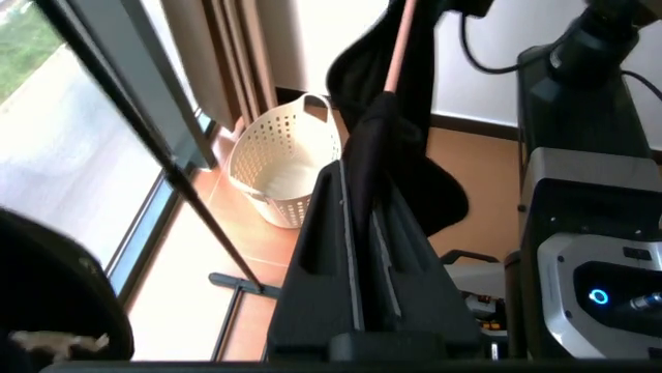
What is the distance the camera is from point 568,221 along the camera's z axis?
1.396ft

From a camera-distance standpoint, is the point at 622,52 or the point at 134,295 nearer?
the point at 622,52

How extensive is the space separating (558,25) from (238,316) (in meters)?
1.504

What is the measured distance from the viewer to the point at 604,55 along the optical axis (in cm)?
44.4

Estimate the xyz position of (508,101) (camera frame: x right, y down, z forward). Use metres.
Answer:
(0.777, -0.375, 1.443)

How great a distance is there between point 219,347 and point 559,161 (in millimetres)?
1145

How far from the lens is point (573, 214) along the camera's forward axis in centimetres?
42.6

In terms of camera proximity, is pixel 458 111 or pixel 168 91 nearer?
pixel 168 91

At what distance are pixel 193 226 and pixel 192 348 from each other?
1.537ft

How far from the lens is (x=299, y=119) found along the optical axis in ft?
4.262

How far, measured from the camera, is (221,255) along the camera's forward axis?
131.9 centimetres

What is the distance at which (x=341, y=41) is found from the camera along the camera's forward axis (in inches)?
51.29

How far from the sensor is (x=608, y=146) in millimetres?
445

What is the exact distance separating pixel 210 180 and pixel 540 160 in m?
1.336

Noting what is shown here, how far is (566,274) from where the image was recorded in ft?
1.243

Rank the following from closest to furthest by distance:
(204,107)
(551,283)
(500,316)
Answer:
(551,283) → (500,316) → (204,107)

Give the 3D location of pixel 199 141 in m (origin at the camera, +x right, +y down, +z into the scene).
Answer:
(-0.504, -0.179, 1.296)

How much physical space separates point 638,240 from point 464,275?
631 millimetres

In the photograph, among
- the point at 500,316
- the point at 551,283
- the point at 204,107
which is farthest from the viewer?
the point at 204,107

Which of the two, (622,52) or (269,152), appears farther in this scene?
(269,152)

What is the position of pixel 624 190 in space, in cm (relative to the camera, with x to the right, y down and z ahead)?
(37.2, 0.3, 41.7)

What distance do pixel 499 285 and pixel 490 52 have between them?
0.865m

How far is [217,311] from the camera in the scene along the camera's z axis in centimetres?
121.2
